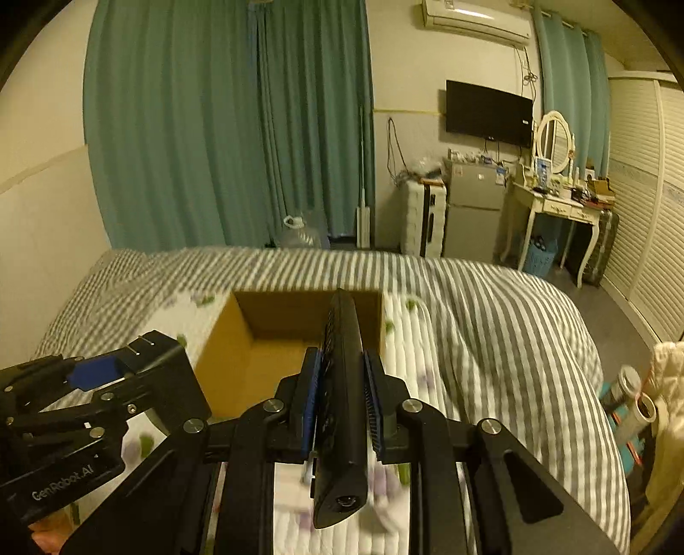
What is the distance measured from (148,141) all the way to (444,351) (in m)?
1.445

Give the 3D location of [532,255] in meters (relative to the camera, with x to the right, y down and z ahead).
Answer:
(1.407, -0.230, 1.553)

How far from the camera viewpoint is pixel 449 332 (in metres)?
0.380

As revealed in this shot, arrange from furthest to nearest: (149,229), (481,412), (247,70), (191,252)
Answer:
(247,70)
(149,229)
(191,252)
(481,412)

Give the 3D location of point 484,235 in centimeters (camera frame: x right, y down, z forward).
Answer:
(101.2, -36.1, 164.8)

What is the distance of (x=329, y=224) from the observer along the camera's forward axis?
7.395 feet

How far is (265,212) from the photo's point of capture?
7.092 feet

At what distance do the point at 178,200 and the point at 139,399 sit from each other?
143.7cm

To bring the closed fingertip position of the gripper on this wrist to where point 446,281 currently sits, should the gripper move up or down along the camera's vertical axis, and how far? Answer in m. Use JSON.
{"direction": "up", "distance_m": 0.048}

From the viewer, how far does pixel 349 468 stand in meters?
0.054

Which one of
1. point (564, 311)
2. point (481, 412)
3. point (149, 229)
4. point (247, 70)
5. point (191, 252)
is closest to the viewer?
point (481, 412)

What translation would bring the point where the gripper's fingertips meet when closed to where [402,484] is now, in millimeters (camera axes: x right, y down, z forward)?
(70, 192, 106)

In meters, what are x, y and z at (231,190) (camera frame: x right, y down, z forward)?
(-0.748, -0.660, 1.615)

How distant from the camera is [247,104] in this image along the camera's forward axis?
5.247ft

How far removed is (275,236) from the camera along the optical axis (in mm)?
2320

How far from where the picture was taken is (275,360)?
39.8cm

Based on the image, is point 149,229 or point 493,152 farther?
point 493,152

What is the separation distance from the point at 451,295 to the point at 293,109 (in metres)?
2.065

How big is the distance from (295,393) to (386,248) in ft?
7.280

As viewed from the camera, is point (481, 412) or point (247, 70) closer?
point (481, 412)

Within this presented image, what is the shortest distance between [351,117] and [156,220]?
1593 mm

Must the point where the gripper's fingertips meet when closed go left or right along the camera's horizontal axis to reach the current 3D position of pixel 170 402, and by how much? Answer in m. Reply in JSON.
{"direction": "left", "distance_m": 0.100}

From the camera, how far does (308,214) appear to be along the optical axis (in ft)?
6.608

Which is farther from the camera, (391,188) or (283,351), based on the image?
(391,188)

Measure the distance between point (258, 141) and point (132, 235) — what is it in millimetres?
1390

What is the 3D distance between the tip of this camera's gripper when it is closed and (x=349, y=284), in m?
0.399

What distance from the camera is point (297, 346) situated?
0.414 m
